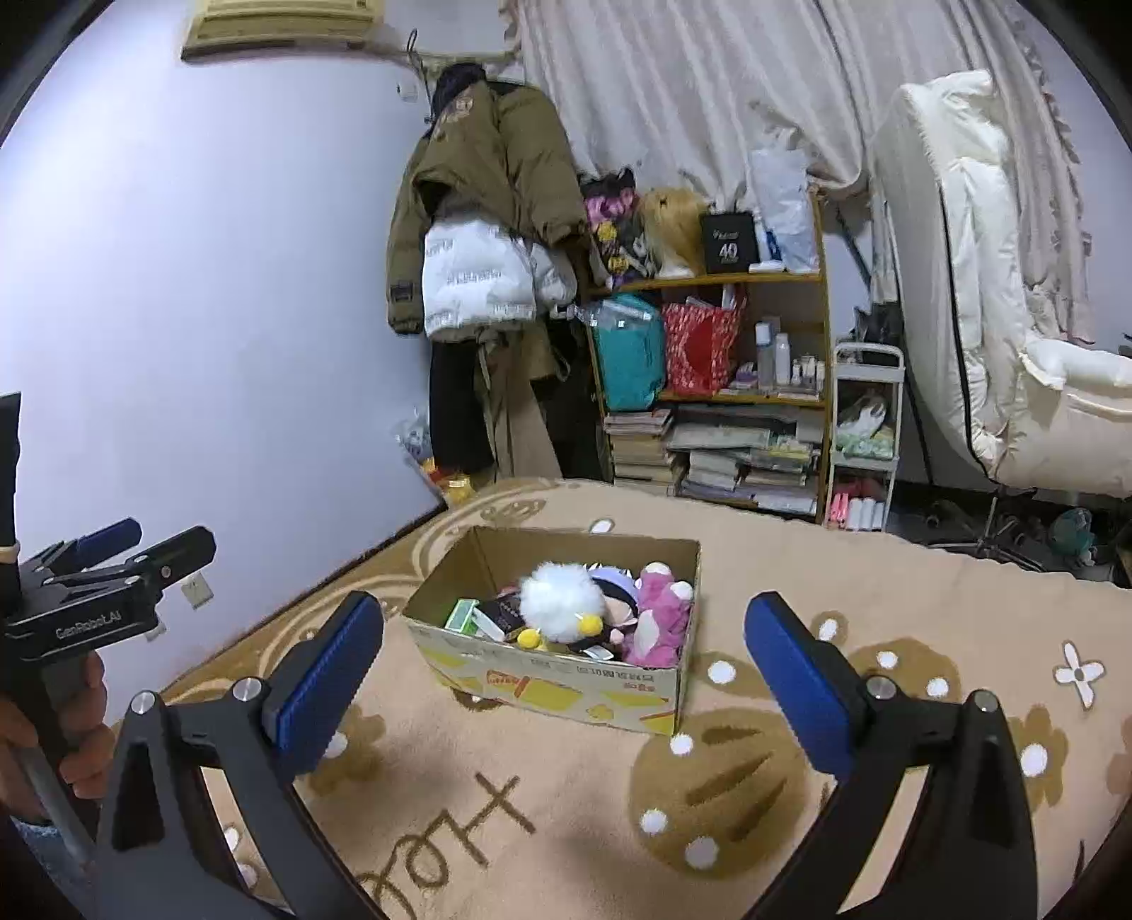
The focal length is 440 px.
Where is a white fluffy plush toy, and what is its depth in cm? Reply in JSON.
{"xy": [559, 599], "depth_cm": 30.6}
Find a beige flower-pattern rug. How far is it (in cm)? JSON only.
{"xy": [458, 803], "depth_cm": 28.2}
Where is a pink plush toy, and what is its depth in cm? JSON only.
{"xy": [666, 599], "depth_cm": 32.4}
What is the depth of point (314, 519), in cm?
123.3
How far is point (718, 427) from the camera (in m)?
1.230
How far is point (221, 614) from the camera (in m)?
0.982
